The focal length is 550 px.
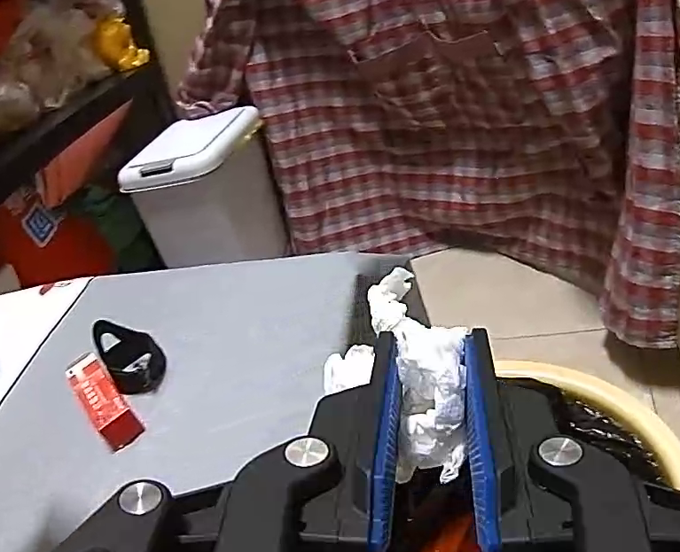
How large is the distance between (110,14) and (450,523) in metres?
0.980

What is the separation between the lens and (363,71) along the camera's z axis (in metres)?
0.848

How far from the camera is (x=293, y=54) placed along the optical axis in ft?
2.930

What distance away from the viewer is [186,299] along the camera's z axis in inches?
21.53

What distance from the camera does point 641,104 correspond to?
49.4 centimetres

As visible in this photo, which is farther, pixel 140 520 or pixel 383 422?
pixel 383 422

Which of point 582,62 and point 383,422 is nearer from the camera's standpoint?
point 383,422

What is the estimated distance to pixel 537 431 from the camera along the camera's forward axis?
8.3cm

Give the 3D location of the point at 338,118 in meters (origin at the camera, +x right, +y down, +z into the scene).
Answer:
(-0.007, -0.284, 0.959)

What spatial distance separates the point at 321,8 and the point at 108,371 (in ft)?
2.113

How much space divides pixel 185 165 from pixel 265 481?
0.762m

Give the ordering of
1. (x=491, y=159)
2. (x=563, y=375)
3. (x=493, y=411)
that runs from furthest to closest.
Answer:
(x=491, y=159), (x=563, y=375), (x=493, y=411)

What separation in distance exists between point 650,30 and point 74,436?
667 millimetres

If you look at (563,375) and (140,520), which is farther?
(563,375)

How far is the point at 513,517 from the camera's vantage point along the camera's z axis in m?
0.067

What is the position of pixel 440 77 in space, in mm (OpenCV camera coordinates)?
(151, -308, 796)

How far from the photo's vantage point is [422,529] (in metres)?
0.455

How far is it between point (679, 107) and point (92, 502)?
628 mm

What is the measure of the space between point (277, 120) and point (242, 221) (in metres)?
0.194

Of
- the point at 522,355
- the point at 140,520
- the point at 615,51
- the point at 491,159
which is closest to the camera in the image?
the point at 140,520

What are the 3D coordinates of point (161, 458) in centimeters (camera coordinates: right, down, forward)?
(-13.8, 13.9, 38.3)

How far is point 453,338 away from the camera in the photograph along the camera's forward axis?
0.423 ft

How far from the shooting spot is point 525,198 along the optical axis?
33.63 inches
